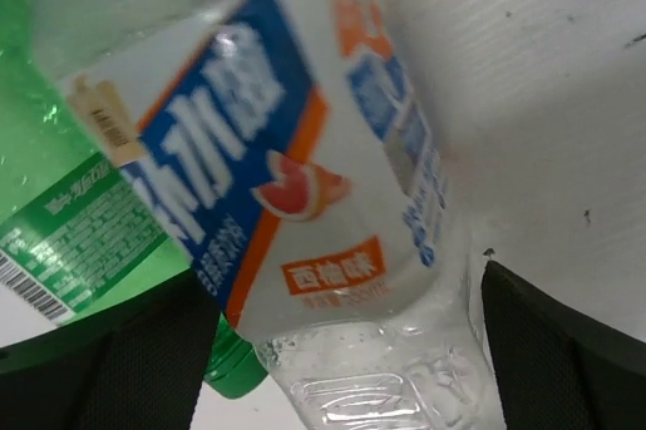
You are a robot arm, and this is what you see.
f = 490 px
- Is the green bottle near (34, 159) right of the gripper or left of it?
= left
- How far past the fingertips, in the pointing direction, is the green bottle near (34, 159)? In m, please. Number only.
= 0.011
